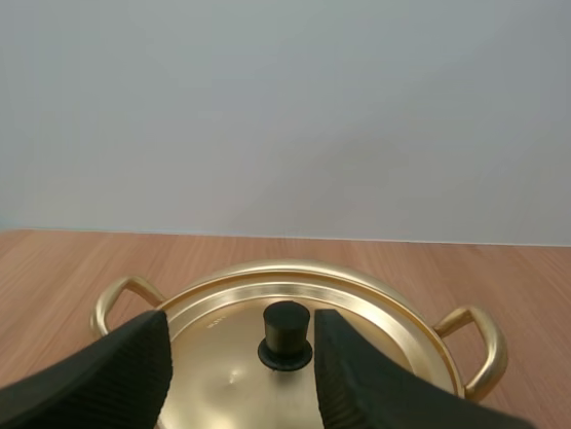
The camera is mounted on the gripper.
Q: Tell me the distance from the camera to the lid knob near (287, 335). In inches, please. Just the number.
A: 7.5
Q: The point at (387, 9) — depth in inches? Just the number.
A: 13.2
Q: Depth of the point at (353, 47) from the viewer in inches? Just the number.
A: 13.8
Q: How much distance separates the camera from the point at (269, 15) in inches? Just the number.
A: 13.3
